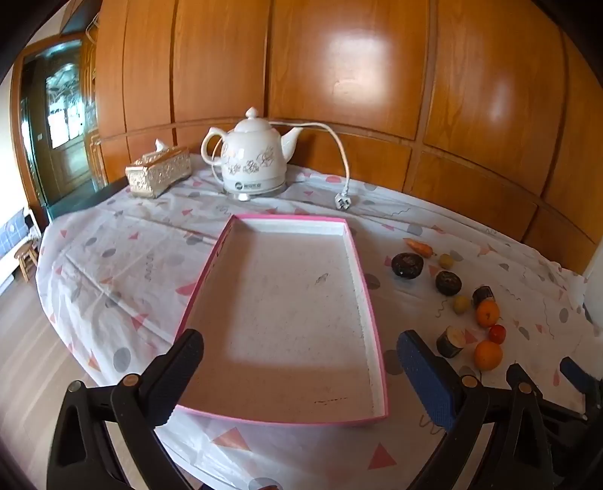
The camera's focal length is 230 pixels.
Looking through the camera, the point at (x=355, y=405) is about 7 inches away.
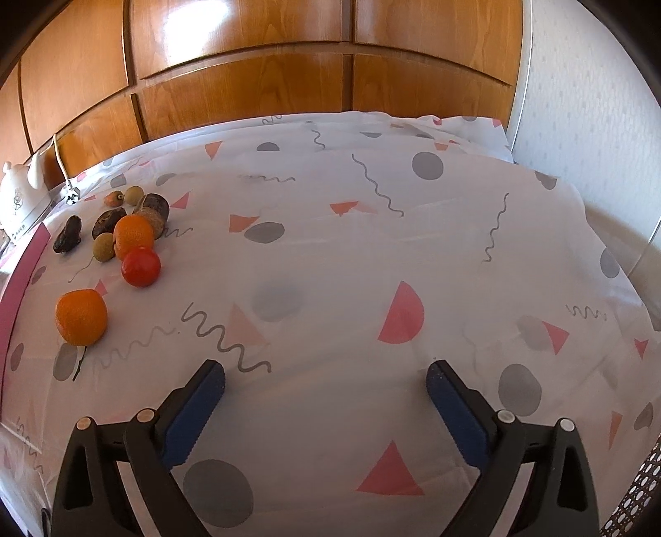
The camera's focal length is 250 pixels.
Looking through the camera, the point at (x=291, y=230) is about 7 inches away.
